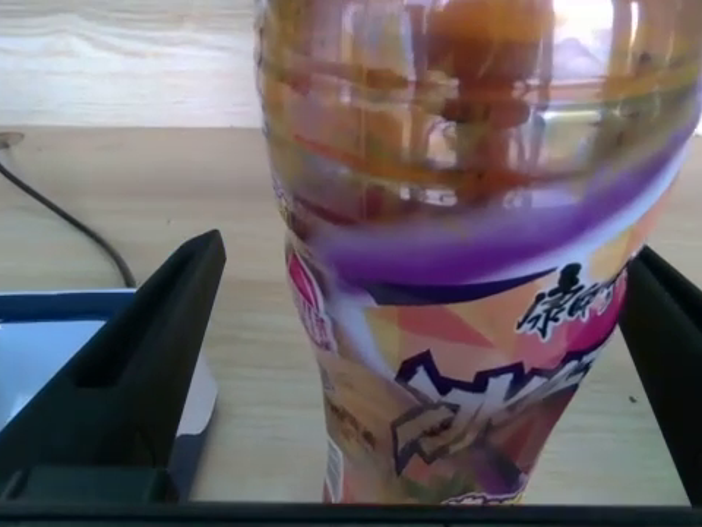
Looking at this photo, what's the depth of the surface at (379,324)?
A) 1.6 inches B) 4.5 inches C) 2.7 inches D) 1.0 inches
Answer: C
What's the distance to the surface at (601,436) from the camera position?
A) 7.7 inches B) 15.3 inches
Answer: A
Looking at this photo, is the surface at (296,400) or the surface at (130,97) farther from where the picture was taken?
A) the surface at (130,97) B) the surface at (296,400)
Answer: A
Find the depth of the surface at (141,385).
A) 14.3 inches B) 5.1 inches C) 8.6 inches D) 3.1 inches
Answer: D
